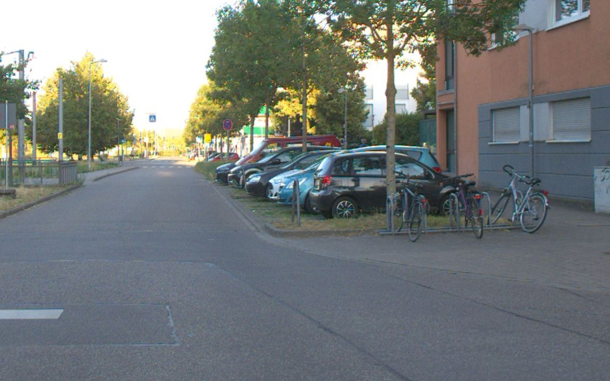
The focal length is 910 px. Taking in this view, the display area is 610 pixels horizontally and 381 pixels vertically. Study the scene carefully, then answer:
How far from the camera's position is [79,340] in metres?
7.54

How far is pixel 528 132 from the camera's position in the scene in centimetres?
2613

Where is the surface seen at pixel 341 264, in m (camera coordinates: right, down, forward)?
(0.52, 1.02, 13.48)

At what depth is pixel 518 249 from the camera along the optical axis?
15.0 meters

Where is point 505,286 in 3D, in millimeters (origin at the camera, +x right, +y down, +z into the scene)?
(2401, 1097, 11336)

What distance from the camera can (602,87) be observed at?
21.6 meters

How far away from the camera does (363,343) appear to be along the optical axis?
7.73m

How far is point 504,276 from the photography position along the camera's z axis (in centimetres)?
1245

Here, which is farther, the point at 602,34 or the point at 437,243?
the point at 602,34

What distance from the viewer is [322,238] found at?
17040mm

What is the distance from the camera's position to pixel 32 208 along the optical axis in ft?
84.7

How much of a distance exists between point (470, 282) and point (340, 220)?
24.4ft

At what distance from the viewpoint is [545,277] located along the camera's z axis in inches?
484

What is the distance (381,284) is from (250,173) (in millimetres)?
21386

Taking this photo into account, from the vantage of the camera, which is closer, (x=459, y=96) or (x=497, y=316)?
(x=497, y=316)

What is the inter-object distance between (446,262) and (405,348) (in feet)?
20.5

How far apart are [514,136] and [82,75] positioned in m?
54.3

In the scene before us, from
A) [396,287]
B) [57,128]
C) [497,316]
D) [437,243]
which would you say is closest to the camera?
[497,316]

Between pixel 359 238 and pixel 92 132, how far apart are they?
2417 inches

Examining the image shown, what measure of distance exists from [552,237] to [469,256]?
274cm

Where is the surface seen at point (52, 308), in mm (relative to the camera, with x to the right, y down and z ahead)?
(-2504, 1125, 8972)

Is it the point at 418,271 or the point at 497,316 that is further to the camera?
the point at 418,271

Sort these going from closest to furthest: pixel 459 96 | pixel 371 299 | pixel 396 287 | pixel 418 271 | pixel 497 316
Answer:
1. pixel 497 316
2. pixel 371 299
3. pixel 396 287
4. pixel 418 271
5. pixel 459 96
